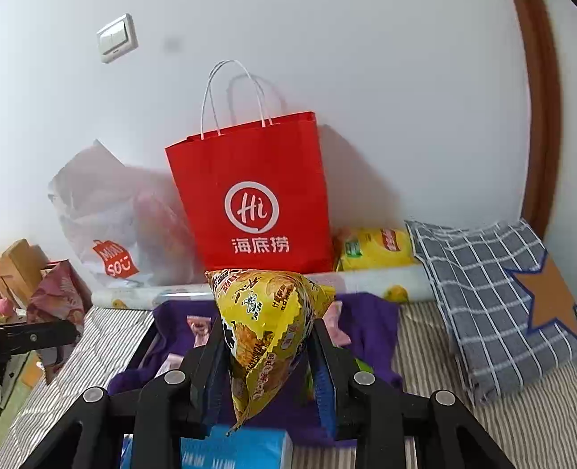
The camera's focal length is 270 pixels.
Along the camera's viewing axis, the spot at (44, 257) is 68.9 centimetres out.
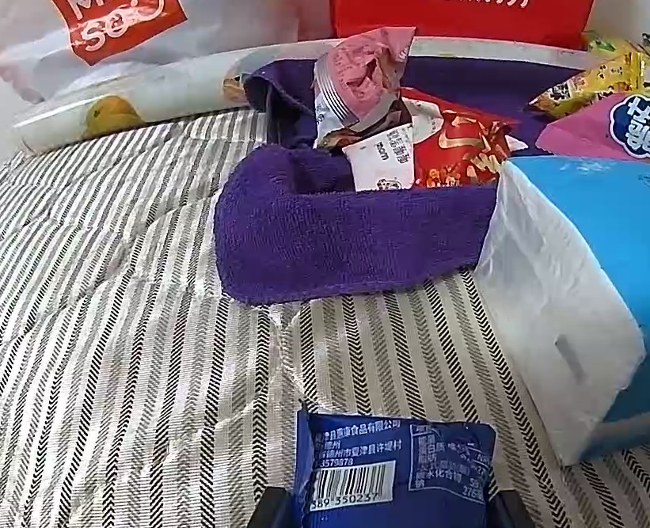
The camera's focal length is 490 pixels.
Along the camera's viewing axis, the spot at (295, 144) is 25.7 centimetres out.
